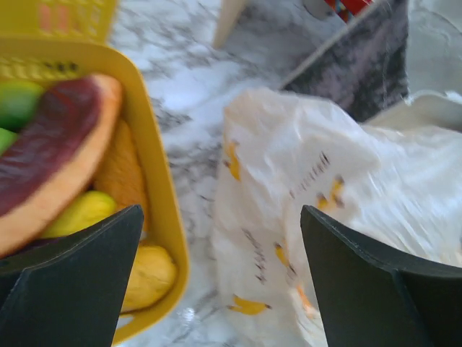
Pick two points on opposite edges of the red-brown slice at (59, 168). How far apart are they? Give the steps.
Physical size ~ 7.8 cm
Edge pixels: (18, 139), (85, 187)
Size in the image = sqrt((85 - 18)**2 + (187 - 139)**2) = 82 px
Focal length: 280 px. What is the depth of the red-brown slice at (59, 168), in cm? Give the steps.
Depth = focal length * physical size / size in the image = 280 * 7.8 / 82 = 26.6 cm
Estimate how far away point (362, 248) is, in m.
0.088
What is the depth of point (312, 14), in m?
0.725
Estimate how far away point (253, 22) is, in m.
0.617
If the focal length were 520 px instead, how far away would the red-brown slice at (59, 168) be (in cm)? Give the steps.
Depth = focal length * physical size / size in the image = 520 * 7.8 / 82 = 49.5 cm
